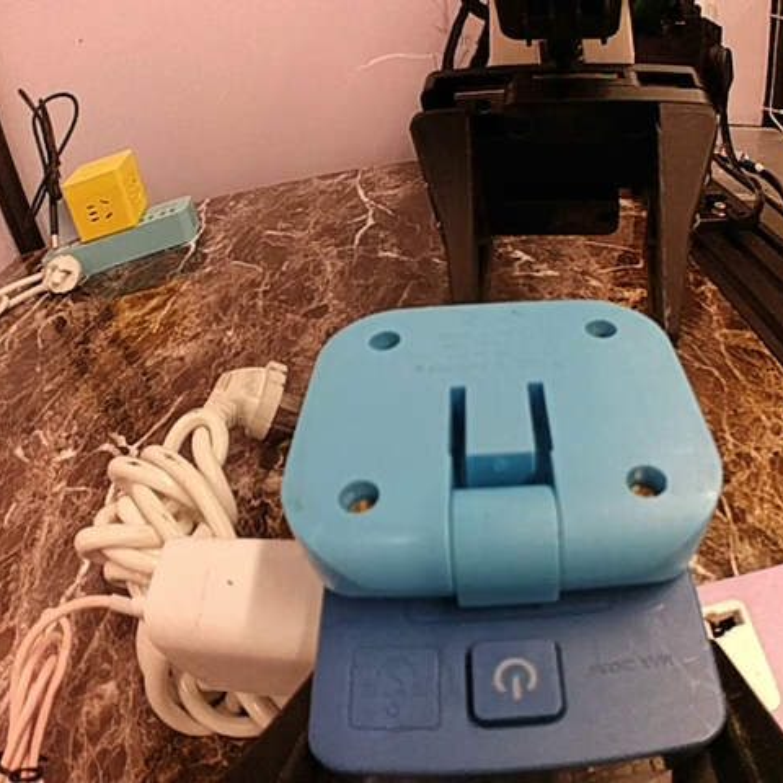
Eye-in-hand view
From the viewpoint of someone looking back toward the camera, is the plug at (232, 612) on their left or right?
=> right
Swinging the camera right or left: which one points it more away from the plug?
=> right
